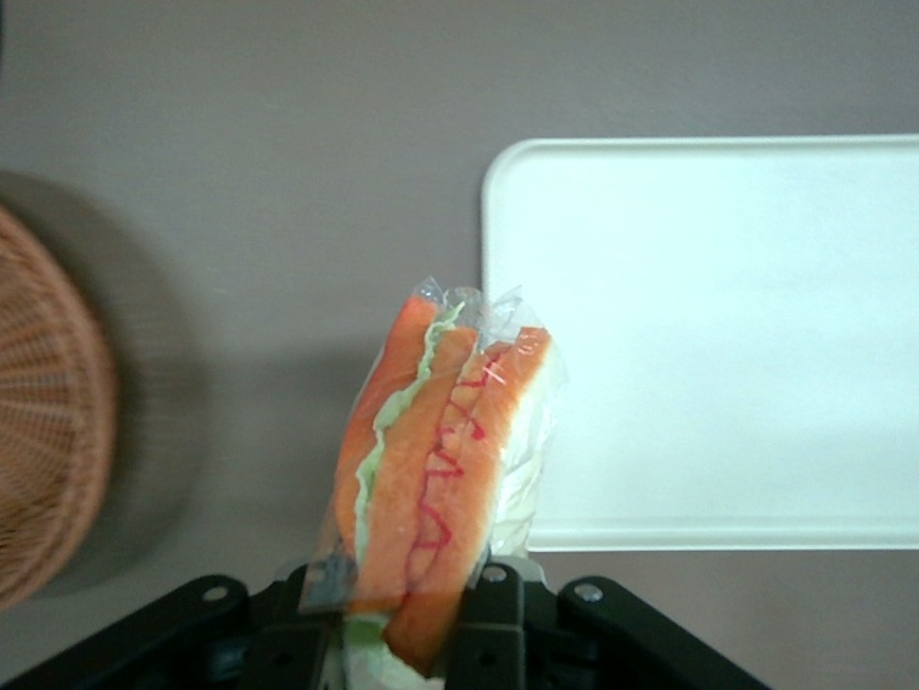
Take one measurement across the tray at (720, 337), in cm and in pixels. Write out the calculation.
True size ≈ 27.0 cm
Opposite edges: (699, 138), (701, 549)
Size in pixels = √((701 - 699)² + (549 - 138)²) = 411 px
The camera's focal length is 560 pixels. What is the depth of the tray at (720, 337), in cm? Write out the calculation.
Depth = focal length · true size / size in pixels = 560 · 27.0 / 411 = 36.8 cm
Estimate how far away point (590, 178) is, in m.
0.344
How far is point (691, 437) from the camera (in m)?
0.368
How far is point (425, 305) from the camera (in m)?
0.192
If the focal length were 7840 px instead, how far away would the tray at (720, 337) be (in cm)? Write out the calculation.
Depth = focal length · true size / size in pixels = 7840 · 27.0 / 411 = 515.0 cm
